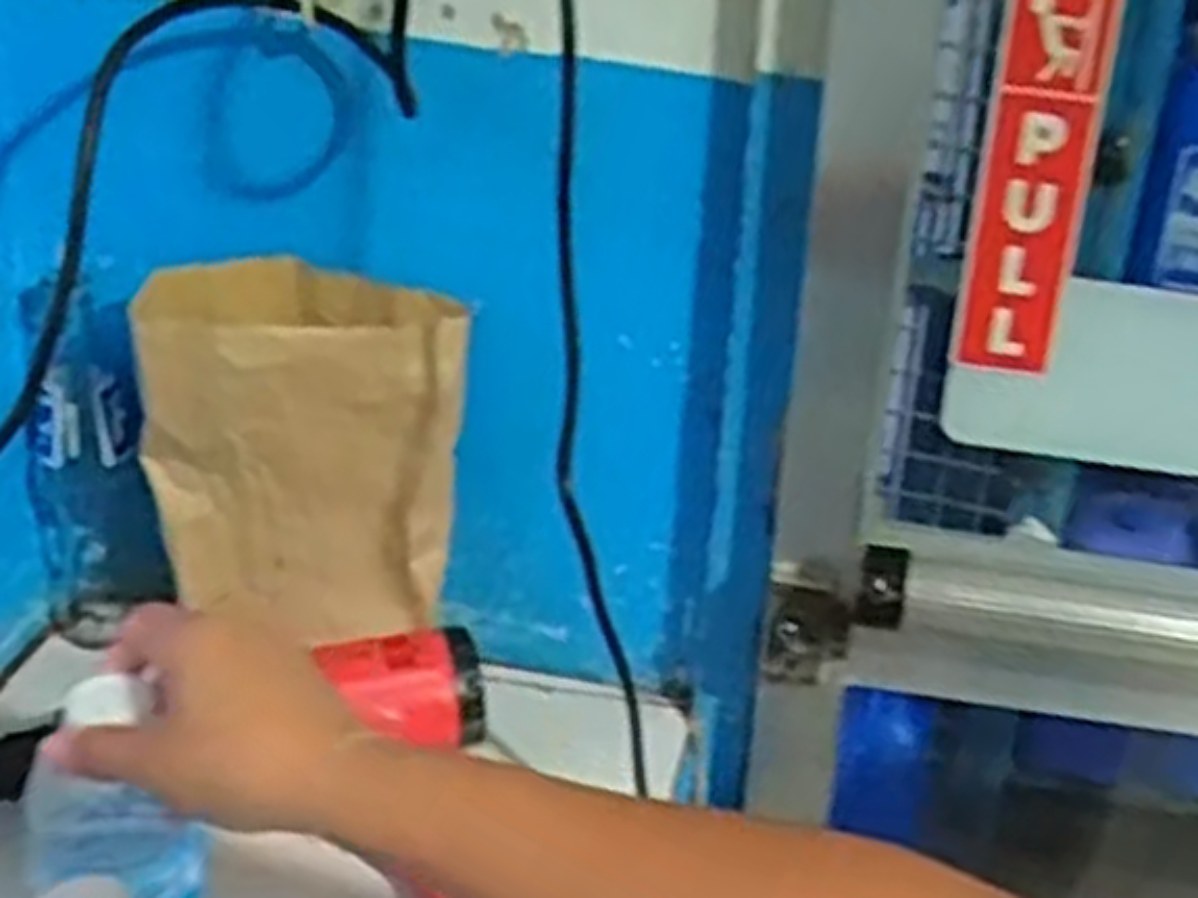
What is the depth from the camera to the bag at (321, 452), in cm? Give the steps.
Opposite edges: (304, 262), (306, 646)
Actual size parallel to the image plane ~ 21.5 cm
Apparent size = sqrt((306 - 304)**2 + (646 - 262)**2) = 384 px
Focal length ~ 1510 px
Depth = focal length * actual size / apparent size = 1510 * 21.5 / 384 = 84.5 cm
